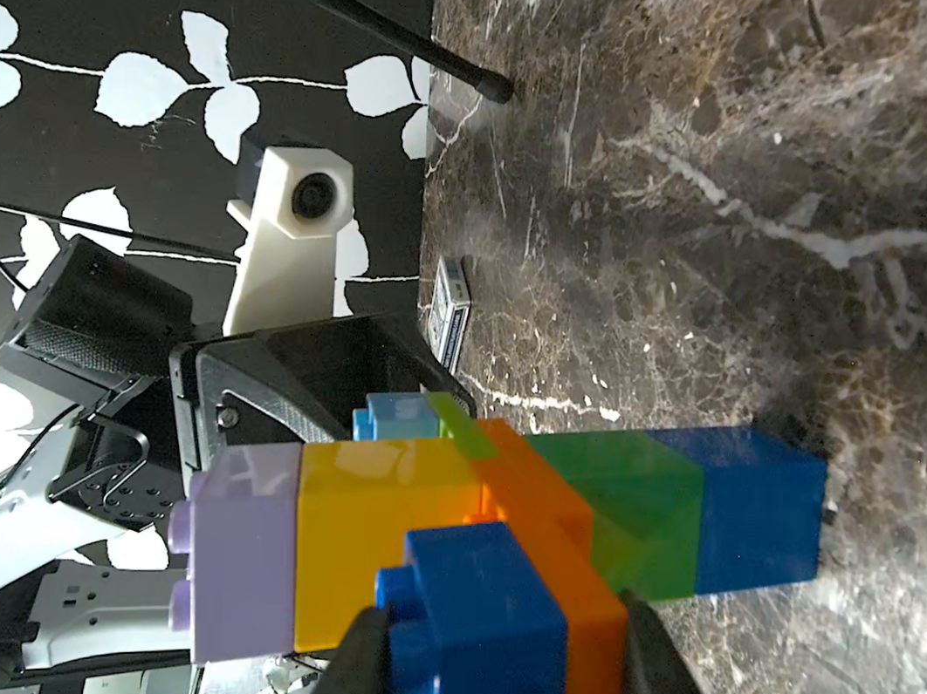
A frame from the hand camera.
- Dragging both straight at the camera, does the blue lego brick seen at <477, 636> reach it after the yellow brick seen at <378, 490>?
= no
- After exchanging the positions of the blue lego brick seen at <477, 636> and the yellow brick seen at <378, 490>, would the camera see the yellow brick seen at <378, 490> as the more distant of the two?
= no
